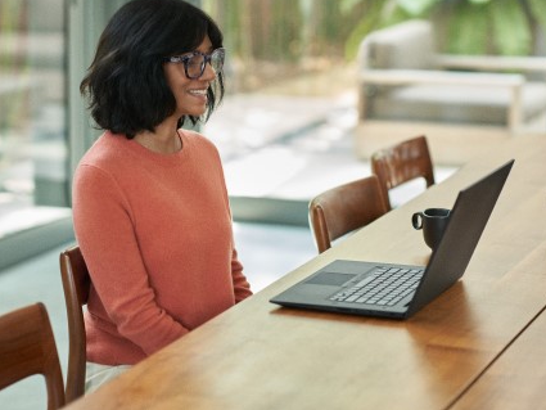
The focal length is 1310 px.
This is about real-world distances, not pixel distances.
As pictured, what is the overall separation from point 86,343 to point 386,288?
2.02ft

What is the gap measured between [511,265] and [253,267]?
2.99 meters

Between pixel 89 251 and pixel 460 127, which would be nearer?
pixel 89 251

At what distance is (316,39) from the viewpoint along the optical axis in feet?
21.5

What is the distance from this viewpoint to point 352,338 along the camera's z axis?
2.09 m

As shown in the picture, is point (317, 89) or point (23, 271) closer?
point (23, 271)

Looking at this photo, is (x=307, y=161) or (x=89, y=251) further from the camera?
(x=307, y=161)

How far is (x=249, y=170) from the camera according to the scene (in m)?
6.71

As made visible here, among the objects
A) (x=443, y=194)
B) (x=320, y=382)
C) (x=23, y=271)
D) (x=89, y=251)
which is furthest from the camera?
(x=23, y=271)

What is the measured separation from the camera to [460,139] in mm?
6368

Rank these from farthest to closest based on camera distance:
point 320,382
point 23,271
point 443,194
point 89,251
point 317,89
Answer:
point 317,89 → point 23,271 → point 443,194 → point 89,251 → point 320,382

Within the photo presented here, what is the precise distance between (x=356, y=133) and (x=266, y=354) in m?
4.60

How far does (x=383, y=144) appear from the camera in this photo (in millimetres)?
6507

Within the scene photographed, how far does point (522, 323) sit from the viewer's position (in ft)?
7.26

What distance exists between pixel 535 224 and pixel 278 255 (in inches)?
113

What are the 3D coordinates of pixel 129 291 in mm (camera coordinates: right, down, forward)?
(-274, 164, 2479)

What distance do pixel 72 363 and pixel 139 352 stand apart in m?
0.15

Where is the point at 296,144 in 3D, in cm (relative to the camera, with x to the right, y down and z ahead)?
(12, -31, 667)

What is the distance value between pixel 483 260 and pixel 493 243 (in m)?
0.17

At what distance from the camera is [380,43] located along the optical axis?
253 inches

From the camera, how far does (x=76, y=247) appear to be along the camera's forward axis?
2.49 m

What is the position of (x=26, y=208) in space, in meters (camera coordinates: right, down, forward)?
(-1.11, 0.02, 5.86)

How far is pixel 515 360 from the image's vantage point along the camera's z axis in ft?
6.59
